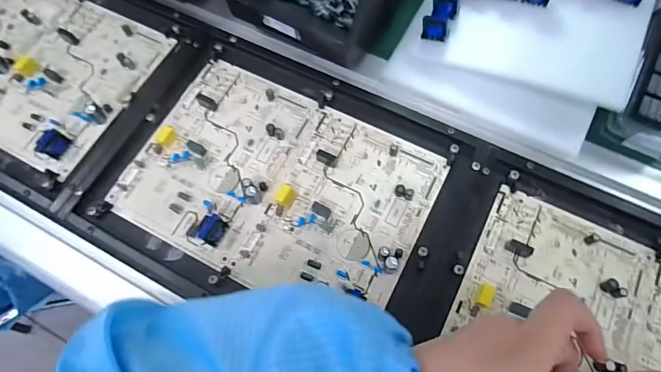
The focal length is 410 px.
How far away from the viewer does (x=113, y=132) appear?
1.433 ft

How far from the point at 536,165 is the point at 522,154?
17mm

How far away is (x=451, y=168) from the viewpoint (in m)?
0.409

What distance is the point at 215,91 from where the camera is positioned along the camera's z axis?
455 millimetres

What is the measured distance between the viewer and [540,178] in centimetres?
40.1

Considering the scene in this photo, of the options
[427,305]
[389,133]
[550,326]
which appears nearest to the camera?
[550,326]

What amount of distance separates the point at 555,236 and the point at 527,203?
3.8cm

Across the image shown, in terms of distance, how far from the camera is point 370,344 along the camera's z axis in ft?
0.714

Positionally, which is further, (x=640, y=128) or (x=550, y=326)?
(x=640, y=128)

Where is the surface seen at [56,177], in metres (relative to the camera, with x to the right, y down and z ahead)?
(-0.279, -0.009, 0.420)

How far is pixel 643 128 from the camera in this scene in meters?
0.379

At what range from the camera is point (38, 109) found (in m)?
0.451

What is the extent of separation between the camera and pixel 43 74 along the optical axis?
46.1 cm

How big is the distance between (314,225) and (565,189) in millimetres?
245

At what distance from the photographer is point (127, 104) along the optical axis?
447 mm

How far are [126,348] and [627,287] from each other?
40.5 centimetres

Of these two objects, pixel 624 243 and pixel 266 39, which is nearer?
pixel 624 243

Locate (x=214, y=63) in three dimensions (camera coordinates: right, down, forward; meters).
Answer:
(-0.130, -0.138, 0.464)

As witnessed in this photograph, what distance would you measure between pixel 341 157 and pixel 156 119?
20.0 centimetres

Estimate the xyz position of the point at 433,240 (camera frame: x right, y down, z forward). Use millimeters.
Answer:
(95, 50, 380)

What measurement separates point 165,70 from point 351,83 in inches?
8.20

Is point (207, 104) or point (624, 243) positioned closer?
point (624, 243)

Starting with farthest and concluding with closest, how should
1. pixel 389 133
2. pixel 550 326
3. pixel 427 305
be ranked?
pixel 389 133
pixel 427 305
pixel 550 326
